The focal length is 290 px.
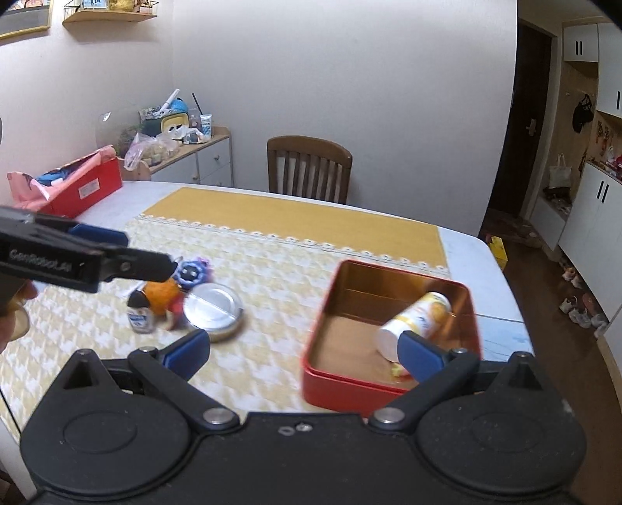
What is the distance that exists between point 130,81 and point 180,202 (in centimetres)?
79.7

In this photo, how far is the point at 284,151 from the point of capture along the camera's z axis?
4.091ft

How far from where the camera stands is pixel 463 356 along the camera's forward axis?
8.2cm

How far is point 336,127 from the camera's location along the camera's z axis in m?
1.15

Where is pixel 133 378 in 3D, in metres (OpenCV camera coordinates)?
(-0.055, 0.036, 0.075)

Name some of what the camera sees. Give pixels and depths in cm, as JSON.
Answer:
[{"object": "round silver tin", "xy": [213, 311], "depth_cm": 33.3}, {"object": "red tin box", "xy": [342, 392], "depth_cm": 24.3}, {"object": "small bottle", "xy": [139, 317], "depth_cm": 32.2}, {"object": "cluttered side cabinet", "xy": [187, 152], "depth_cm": 98.9}, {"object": "orange toy", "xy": [163, 295], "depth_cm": 33.5}, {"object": "blue toy", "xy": [193, 272], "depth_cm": 37.5}]

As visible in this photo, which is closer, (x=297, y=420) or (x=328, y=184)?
(x=297, y=420)

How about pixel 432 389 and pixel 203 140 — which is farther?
pixel 203 140

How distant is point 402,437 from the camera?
5.0 centimetres

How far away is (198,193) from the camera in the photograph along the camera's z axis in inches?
27.49

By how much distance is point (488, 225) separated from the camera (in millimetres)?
2243

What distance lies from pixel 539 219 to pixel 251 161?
2657 mm

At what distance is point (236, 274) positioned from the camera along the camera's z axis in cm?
44.1

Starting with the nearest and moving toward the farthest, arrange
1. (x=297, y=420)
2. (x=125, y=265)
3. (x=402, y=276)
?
(x=297, y=420) < (x=125, y=265) < (x=402, y=276)

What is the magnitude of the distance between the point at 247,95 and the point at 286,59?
0.25 m

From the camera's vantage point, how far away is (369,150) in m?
1.18

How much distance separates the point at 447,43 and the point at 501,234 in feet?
6.10

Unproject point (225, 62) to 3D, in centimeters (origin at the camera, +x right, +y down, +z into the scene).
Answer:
(-37.0, -93.7, 106.0)
